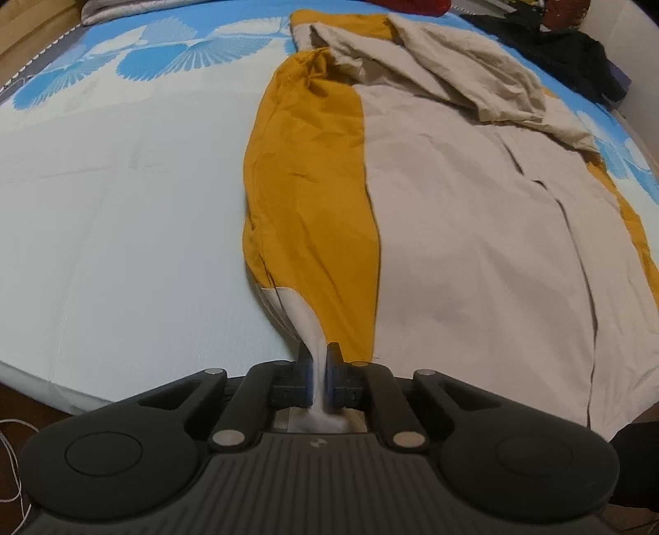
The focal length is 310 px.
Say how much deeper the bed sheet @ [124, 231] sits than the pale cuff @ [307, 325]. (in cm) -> 5.8
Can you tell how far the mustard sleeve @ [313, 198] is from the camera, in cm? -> 20.4
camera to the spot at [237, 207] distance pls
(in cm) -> 22.4
